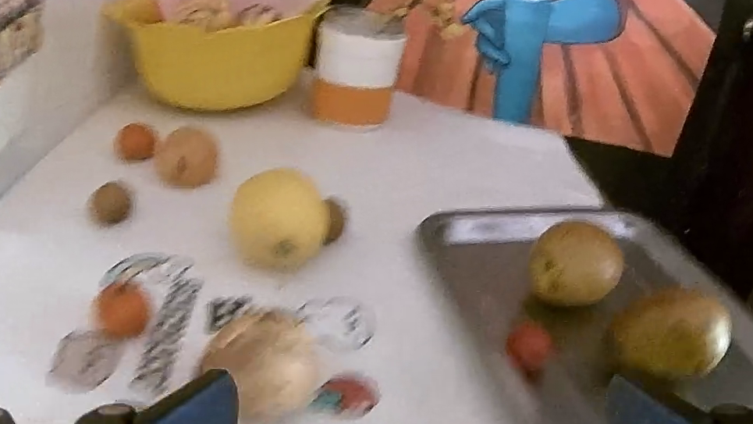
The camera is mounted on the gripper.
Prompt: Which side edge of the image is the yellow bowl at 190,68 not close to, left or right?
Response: right

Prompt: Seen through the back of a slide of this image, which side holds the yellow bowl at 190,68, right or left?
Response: right

